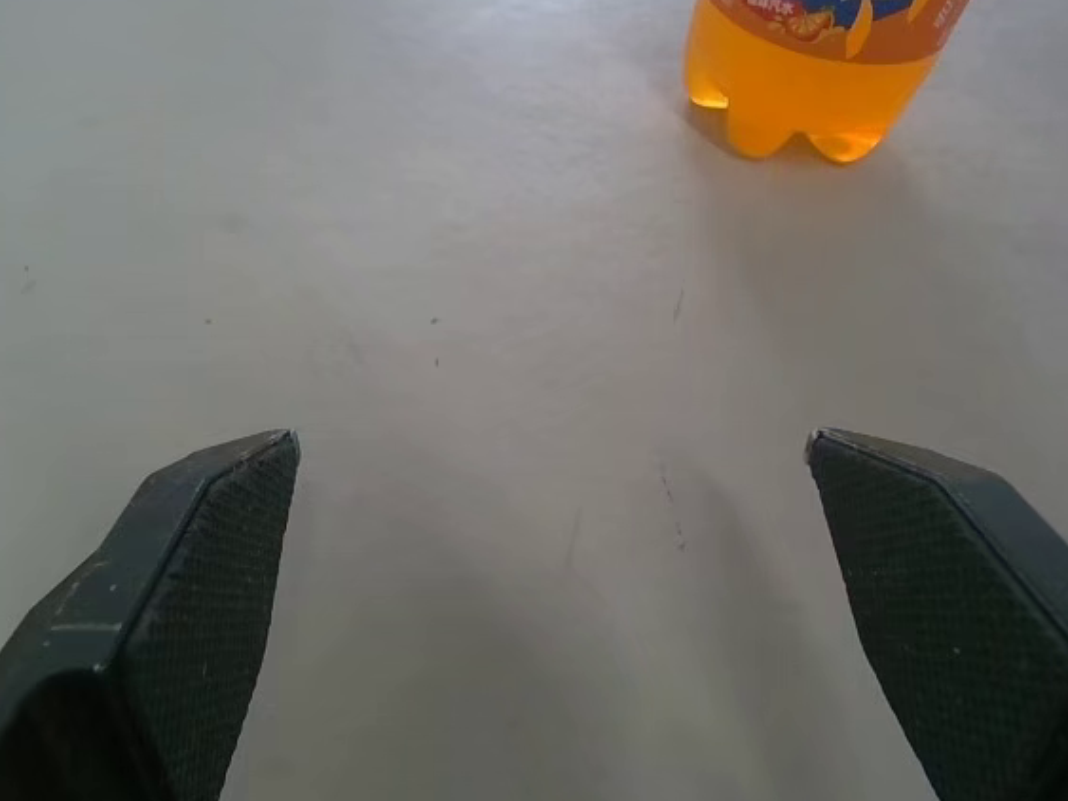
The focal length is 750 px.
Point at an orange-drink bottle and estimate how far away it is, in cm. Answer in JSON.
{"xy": [824, 46], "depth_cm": 16.0}
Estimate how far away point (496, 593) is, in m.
0.11
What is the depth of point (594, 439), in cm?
13.2
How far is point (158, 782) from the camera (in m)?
0.06
